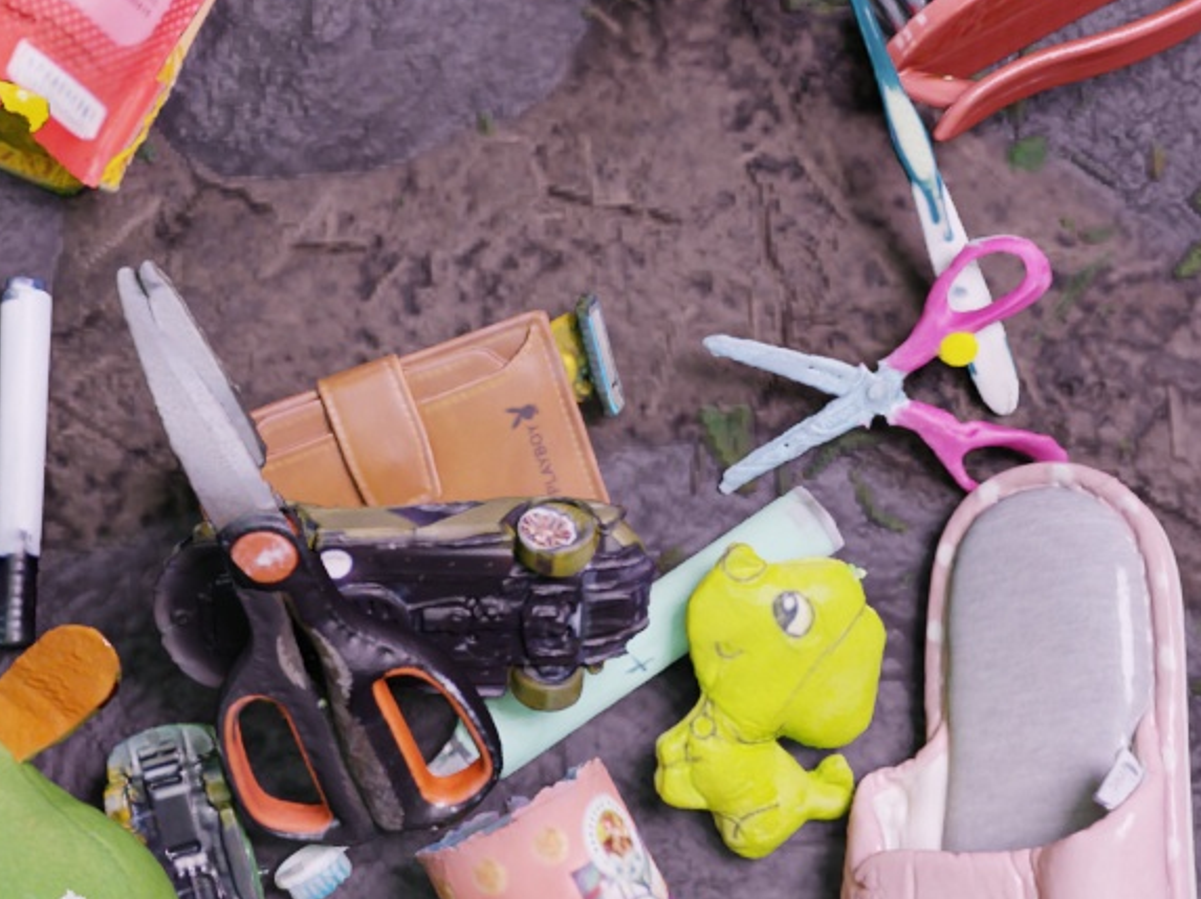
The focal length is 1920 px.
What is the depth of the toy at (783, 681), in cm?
63.5
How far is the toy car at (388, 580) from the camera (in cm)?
60.8
